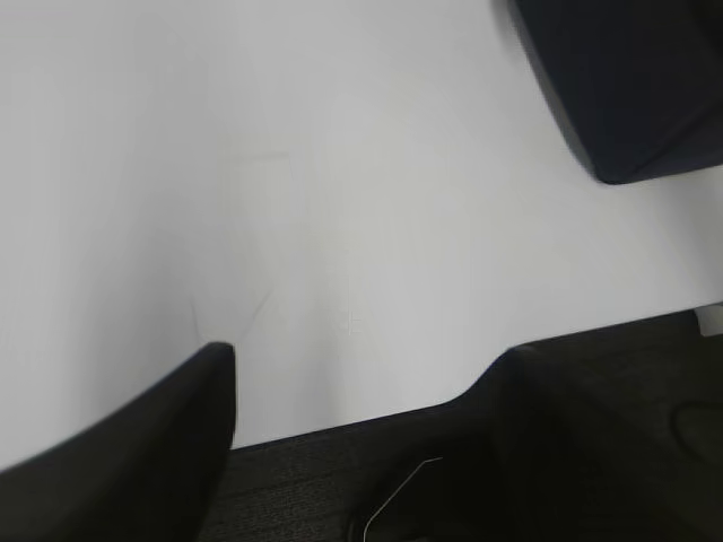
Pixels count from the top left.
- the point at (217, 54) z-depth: 408mm
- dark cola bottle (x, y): not in this picture
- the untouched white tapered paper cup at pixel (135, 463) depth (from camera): not in frame
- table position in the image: (339, 227)
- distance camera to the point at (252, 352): 344mm
